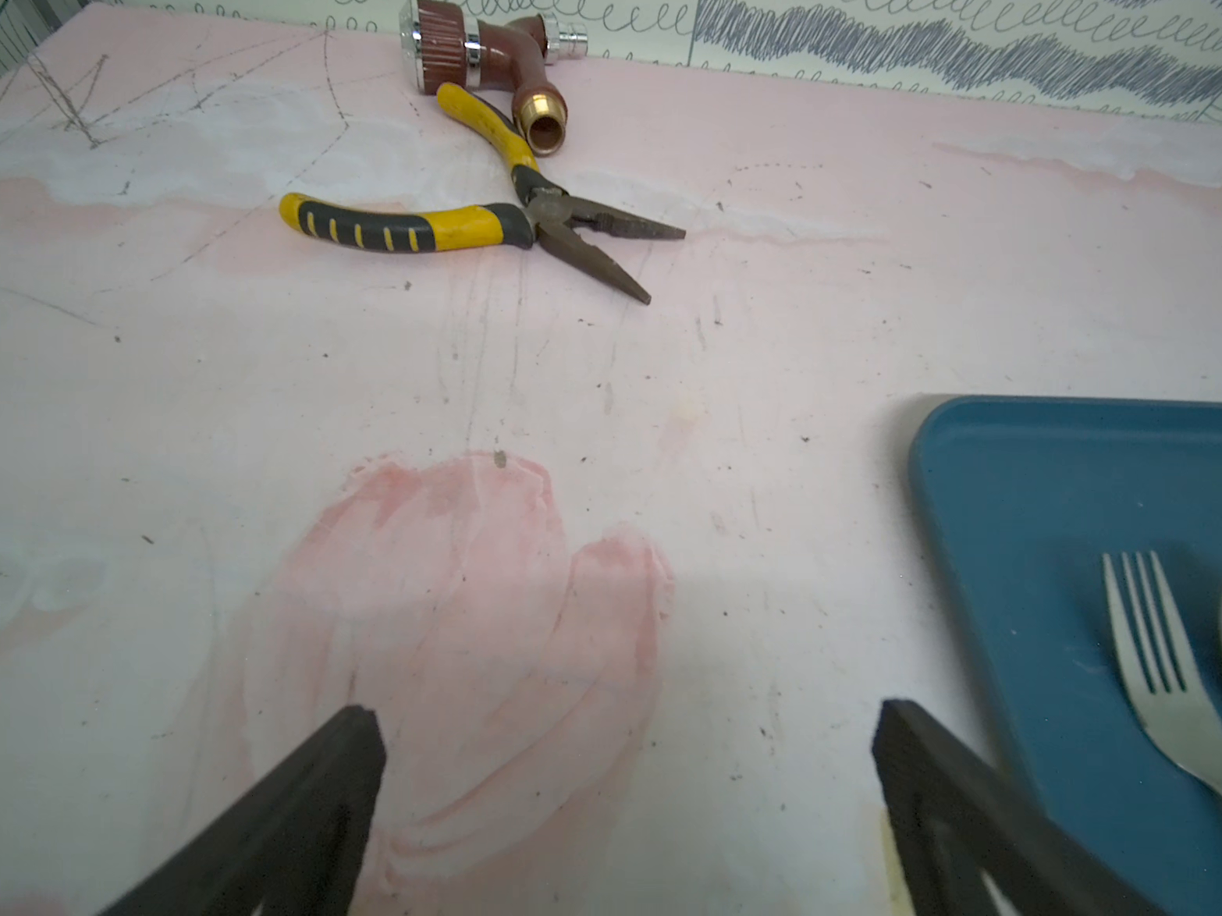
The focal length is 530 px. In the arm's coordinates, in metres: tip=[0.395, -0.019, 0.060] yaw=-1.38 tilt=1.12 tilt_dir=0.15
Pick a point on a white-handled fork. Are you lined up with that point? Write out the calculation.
White-handled fork: at (1160, 676)
Where the gripper would land if lowered vertically: (615, 769)
Offset right in the image ≈ 0.152 m
Offset up in the image ≈ 0.021 m
Image right, in the arm's axes = (cos(yaw), sin(yaw)) = (cos(-1.38), sin(-1.38)) = (0.190, -0.982)
Image up, in the arm's axes = (-sin(yaw), cos(yaw)) = (0.982, 0.190)
Move = offset right · image right + offset up · image up = 0.152 · (0.190, -0.982) + 0.021 · (0.982, 0.190) = (0.050, -0.145) m
Target = tip + move = (0.395, -0.019) + (0.050, -0.145) = (0.445, -0.164) m
Length of the move = √(0.050² + (-0.145)²) = 0.153 m
Lined up (within 0.02 m)? 0.153 ≥ 0.02, so no
